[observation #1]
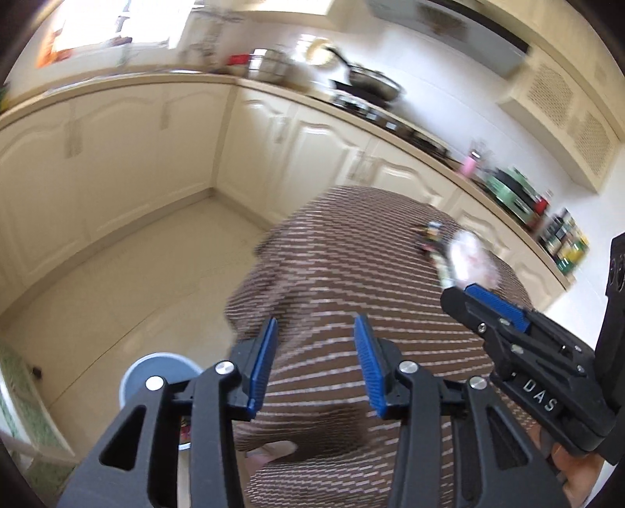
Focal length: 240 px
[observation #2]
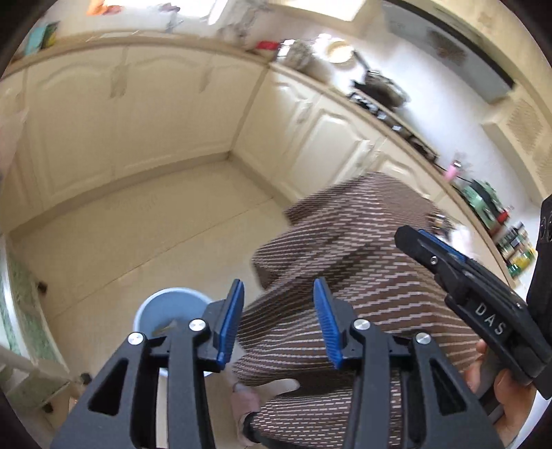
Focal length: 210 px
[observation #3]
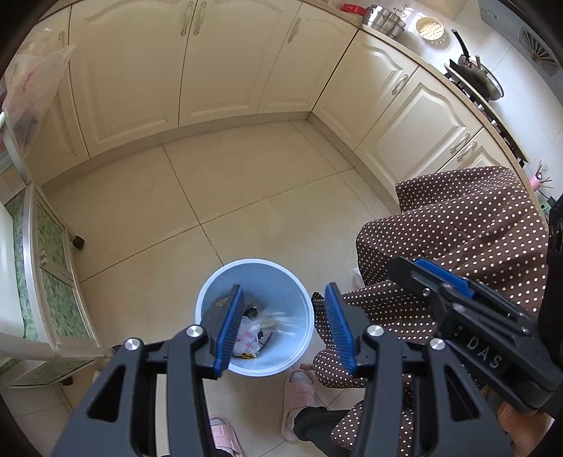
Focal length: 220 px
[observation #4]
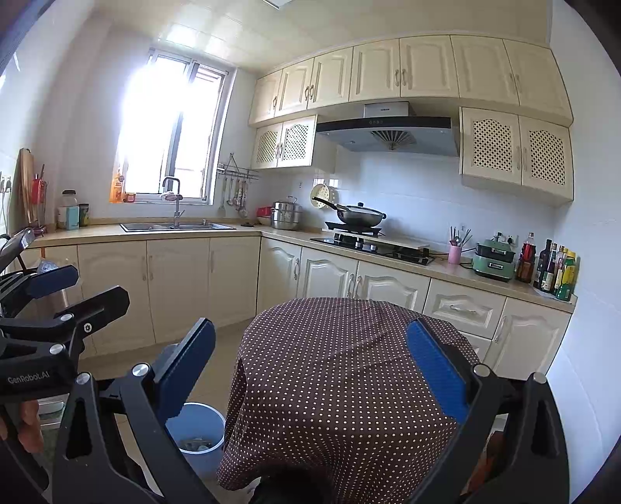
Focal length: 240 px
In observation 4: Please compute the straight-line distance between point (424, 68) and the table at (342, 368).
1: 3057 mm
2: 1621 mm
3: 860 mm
2: 1621 mm
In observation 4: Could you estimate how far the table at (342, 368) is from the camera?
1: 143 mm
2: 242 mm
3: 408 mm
3: 408 mm
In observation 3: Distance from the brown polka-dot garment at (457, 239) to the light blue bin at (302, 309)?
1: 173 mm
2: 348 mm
2: 348 mm
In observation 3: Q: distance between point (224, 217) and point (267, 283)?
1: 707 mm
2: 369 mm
2: 369 mm
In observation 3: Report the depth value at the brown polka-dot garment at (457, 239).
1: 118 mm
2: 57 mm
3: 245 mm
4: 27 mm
3: 245 mm
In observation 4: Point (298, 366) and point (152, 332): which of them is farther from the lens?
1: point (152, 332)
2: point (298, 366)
1: point (152, 332)
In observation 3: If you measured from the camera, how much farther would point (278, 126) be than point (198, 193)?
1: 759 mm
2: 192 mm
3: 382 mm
3: 382 mm
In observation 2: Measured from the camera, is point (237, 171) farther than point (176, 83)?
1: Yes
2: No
1: Yes
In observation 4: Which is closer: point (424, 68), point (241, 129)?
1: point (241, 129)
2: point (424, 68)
2: point (424, 68)
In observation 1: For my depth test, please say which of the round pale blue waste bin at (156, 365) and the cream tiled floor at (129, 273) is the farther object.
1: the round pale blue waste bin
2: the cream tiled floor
2: the cream tiled floor
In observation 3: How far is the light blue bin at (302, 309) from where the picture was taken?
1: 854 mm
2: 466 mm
2: 466 mm
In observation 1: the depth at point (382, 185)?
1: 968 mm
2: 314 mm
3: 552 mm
1: 968 mm
